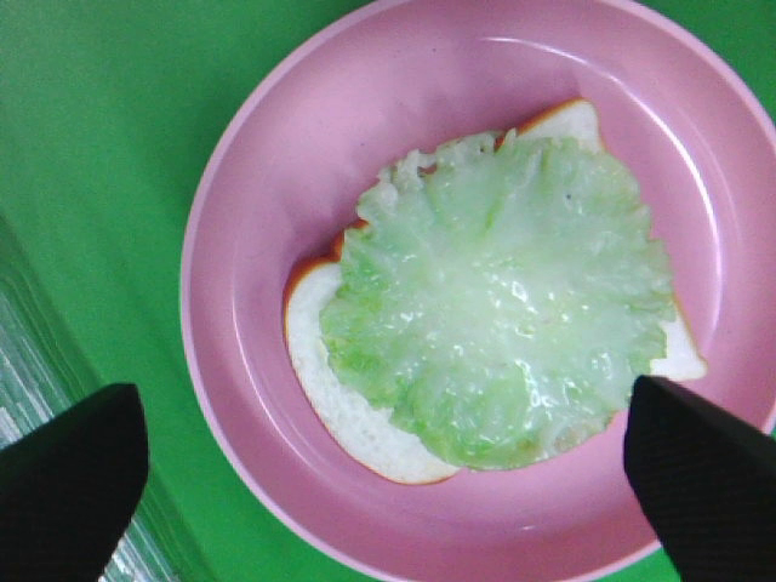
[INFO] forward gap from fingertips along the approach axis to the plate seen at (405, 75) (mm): 111
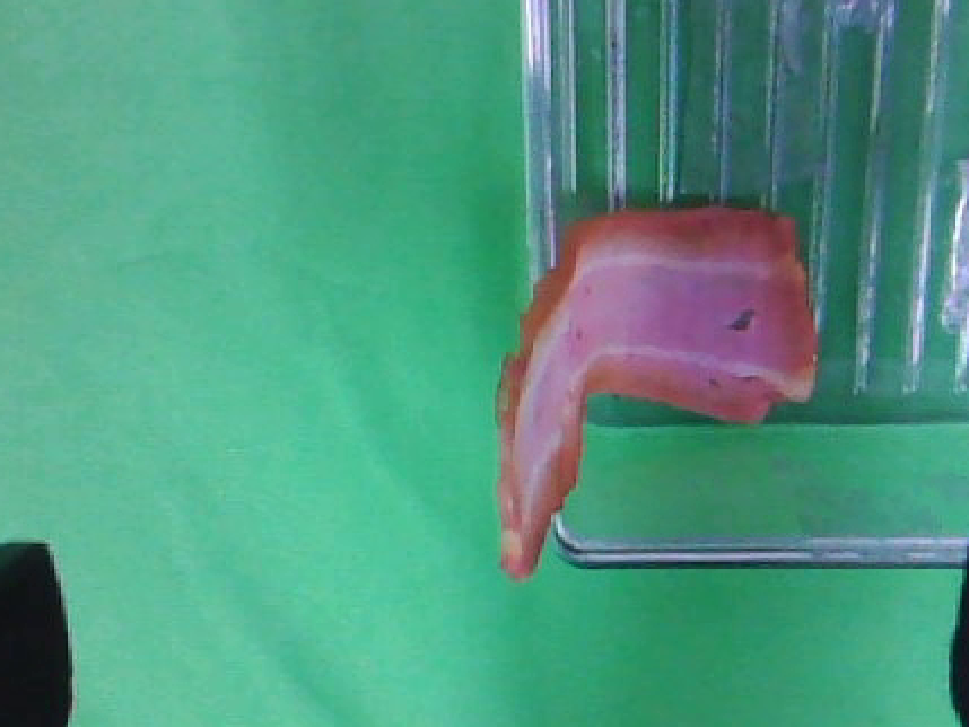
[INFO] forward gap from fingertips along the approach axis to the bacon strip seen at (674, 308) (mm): 127
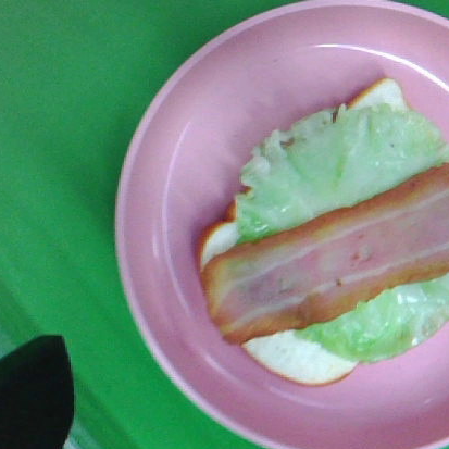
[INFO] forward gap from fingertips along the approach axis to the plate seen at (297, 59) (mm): 156
